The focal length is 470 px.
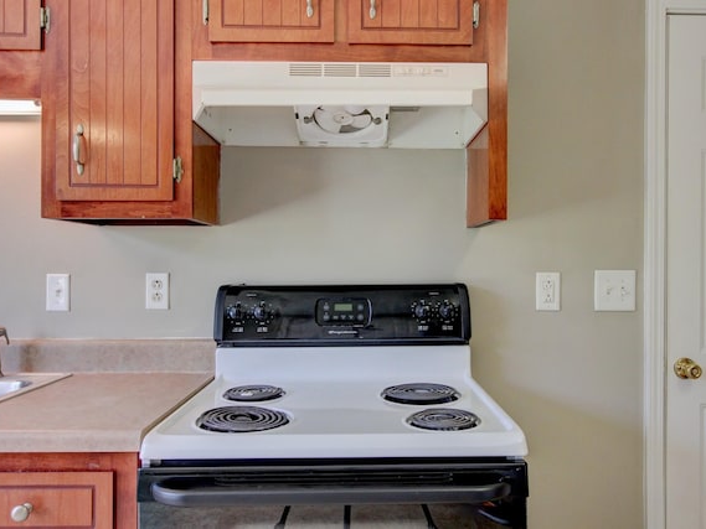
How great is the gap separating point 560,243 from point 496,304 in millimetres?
284

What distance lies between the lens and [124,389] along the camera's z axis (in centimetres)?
129

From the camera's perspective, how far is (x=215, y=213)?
4.84 feet

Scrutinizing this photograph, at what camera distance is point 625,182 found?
1.49m

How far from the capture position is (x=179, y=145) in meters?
1.23

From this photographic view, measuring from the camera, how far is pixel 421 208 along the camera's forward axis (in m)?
1.51

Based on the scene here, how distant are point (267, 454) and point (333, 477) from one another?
136mm

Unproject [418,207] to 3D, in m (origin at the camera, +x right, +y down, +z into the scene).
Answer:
(0.21, -0.19, 1.52)

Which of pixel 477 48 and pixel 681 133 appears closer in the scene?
pixel 477 48

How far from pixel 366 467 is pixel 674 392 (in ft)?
3.73

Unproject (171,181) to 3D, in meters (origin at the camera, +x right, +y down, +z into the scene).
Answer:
(-0.47, -0.22, 1.23)

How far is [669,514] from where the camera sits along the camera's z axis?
1466 millimetres

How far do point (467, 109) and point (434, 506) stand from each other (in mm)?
965

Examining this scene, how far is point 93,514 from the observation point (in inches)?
37.9

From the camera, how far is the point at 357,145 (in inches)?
58.6

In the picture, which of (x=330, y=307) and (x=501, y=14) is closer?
(x=501, y=14)

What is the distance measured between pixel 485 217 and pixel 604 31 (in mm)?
795

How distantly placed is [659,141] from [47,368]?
80.8 inches

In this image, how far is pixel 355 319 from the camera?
1419 millimetres

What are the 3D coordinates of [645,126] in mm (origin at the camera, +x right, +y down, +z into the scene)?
(939, -442, 1481)

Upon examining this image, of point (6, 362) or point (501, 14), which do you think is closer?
point (501, 14)
